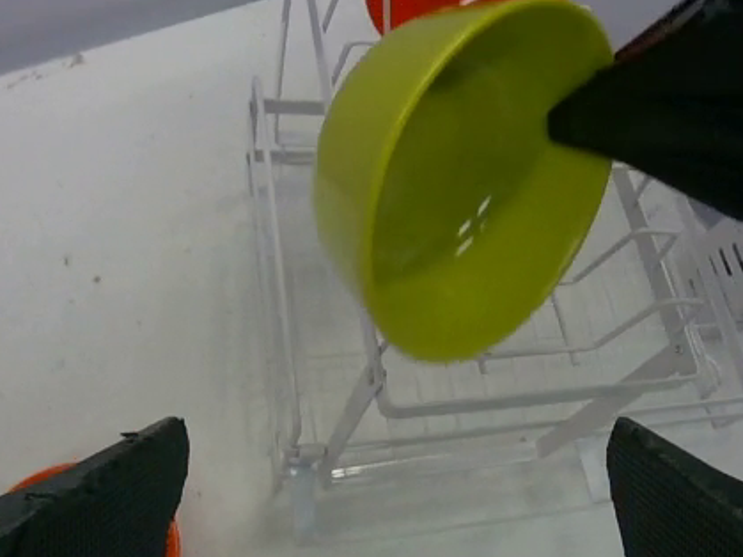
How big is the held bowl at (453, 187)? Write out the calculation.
Physical size ≈ 11.5 cm
Edge pixels: (459, 361), (465, 8)
Apparent size = √((465 − 459)² + (361 − 8)²) = 353 px
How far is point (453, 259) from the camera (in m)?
0.274
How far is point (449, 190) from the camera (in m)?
0.267
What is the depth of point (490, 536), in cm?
52.1
